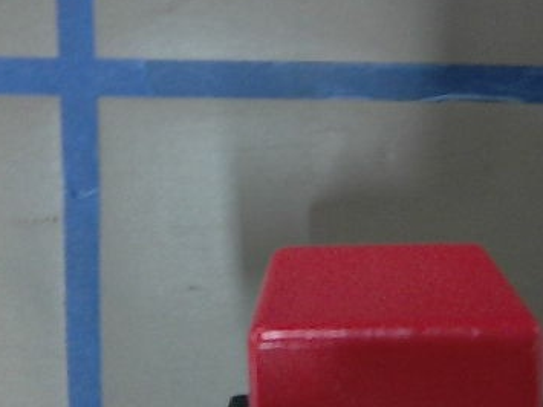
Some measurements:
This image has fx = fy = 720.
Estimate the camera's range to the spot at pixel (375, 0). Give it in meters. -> 0.175 meters
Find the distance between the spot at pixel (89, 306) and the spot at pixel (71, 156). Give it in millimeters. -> 42 millimeters
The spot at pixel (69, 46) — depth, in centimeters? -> 18.5 centimeters
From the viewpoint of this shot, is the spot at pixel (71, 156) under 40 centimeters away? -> yes
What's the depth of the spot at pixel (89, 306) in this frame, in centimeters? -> 20.2 centimeters
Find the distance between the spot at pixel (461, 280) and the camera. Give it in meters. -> 0.138 meters
